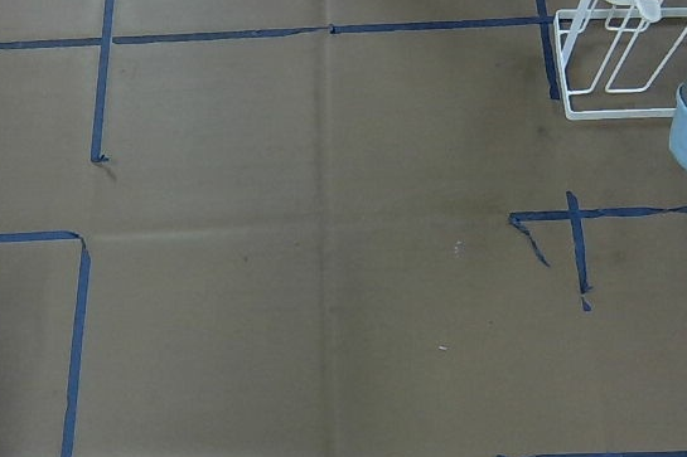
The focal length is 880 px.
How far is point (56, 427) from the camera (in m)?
0.813
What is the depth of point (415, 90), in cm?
94.3
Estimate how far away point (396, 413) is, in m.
0.802
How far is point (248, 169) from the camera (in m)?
0.913
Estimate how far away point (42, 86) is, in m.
0.974
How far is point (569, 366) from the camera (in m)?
0.813
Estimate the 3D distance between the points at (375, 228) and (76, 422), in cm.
34.1
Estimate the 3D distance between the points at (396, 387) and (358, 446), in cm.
6.5
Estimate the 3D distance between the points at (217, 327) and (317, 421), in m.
0.131
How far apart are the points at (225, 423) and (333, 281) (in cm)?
17.2
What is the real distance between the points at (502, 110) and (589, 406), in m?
0.324
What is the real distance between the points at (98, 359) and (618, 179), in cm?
54.4
